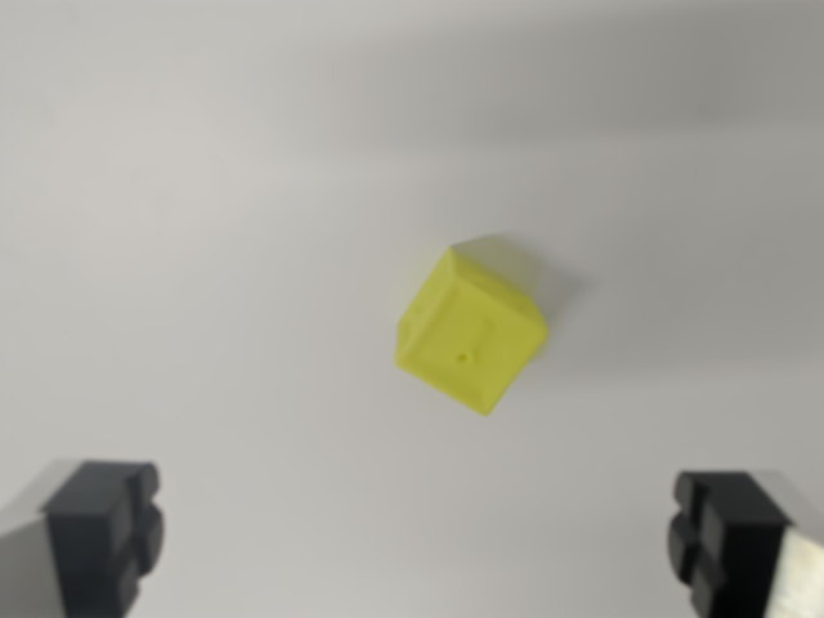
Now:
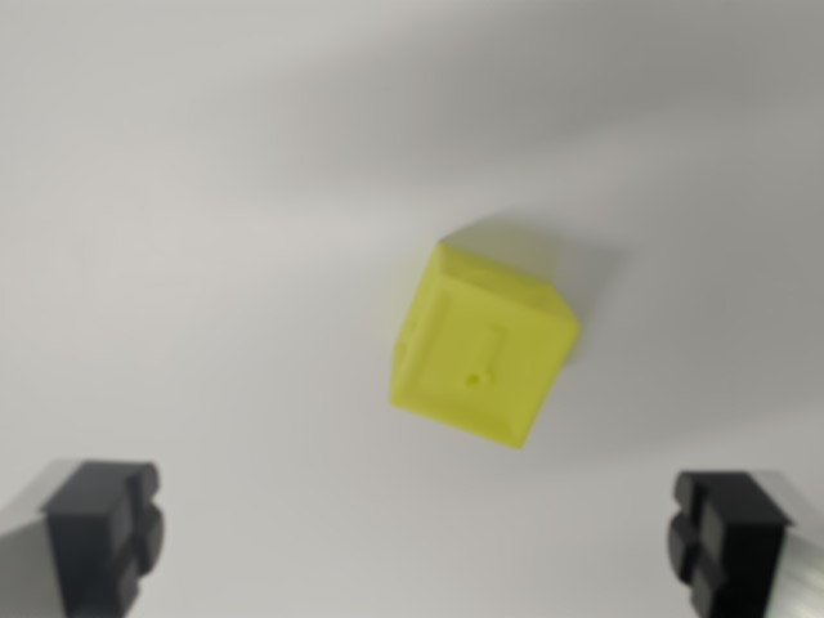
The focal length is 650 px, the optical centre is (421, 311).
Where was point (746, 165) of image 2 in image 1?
[693, 230]
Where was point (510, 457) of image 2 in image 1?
[473, 427]
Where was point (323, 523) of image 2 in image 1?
[312, 457]
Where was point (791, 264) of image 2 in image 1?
[714, 311]
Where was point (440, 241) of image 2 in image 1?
[451, 247]
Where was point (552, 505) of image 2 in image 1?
[499, 470]
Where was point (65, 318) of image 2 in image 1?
[134, 255]
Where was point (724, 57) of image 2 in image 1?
[690, 145]
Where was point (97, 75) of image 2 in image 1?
[203, 67]
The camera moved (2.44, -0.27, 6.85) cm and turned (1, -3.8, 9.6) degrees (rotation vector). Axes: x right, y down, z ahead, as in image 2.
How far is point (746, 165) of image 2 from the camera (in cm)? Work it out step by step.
In image 1: (693, 230)
Lens distortion: small
Without the rotation = (693, 230) rotated by (-1, 3.8, -9.6) degrees = (727, 190)
Shift in y = 190 - 165 = 25 px
Pixels from centre = 190 - 311 = -121 px
Depth = (focal length × move down - pixels from centre × move ahead) / shift = (650 × (-0.27) - (-121) × 6.85) / 25 = (-175.5 - (-828.85)) / 25 = 653.35 / 25 = 26.1 cm
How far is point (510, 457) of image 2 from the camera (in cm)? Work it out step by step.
In image 1: (473, 427)
Lens distortion: small
Without the rotation = (473, 427) rotated by (-1, 3.8, -9.6) degrees = (537, 426)
Shift in y = 426 - 457 = -31 px
Pixels from centre = 426 - 311 = 115 px
Depth = (focal length × move down - pixels from centre × move ahead) / shift = (650 × (-0.27) - 115 × 6.85) / (-31) = (-175.5 - 787.75) / (-31) = -963.25 / (-31) = 31.1 cm
